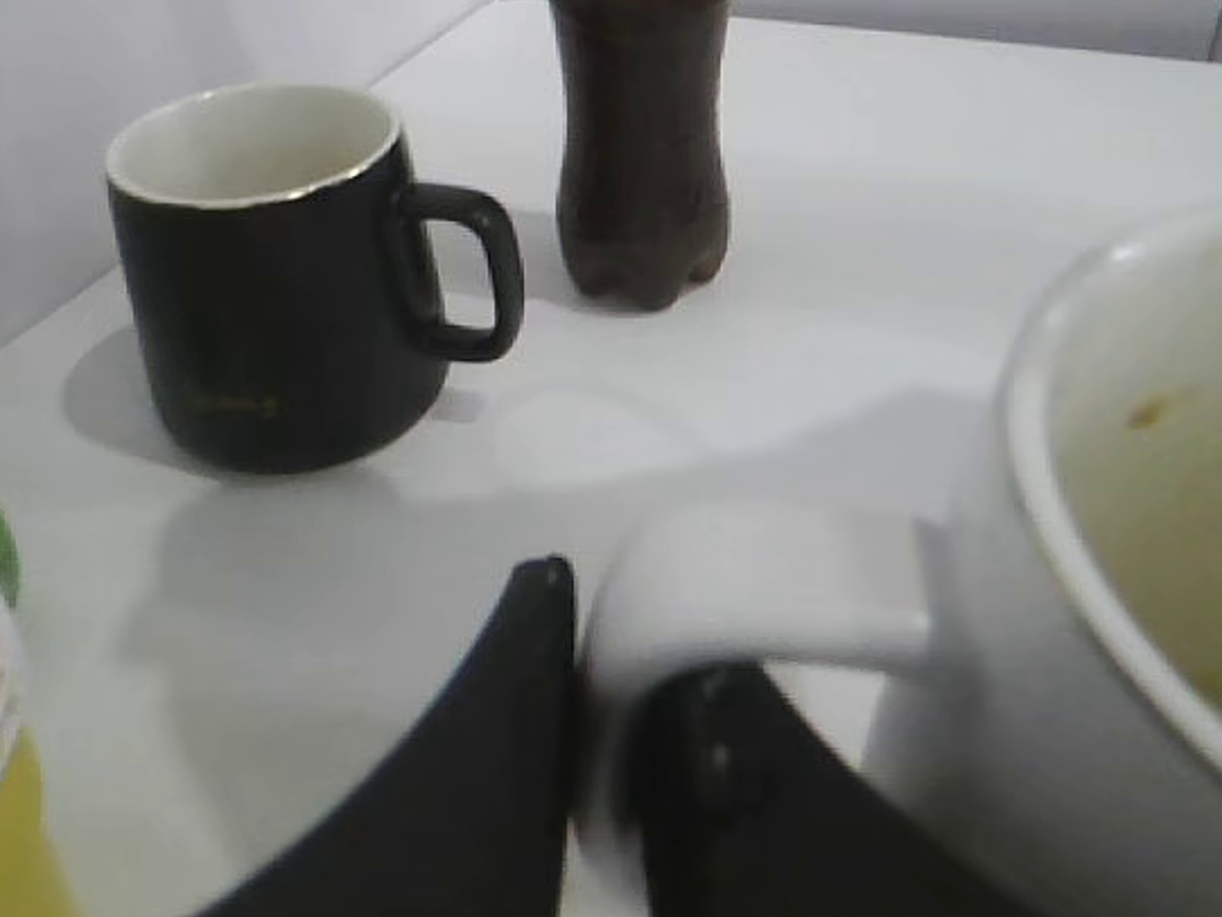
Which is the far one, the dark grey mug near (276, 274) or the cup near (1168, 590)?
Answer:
The dark grey mug lies farther out.
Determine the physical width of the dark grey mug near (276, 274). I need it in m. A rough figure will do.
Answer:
Around 0.11 m across.
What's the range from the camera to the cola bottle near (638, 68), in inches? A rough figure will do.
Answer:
Somewhere near 14 in.
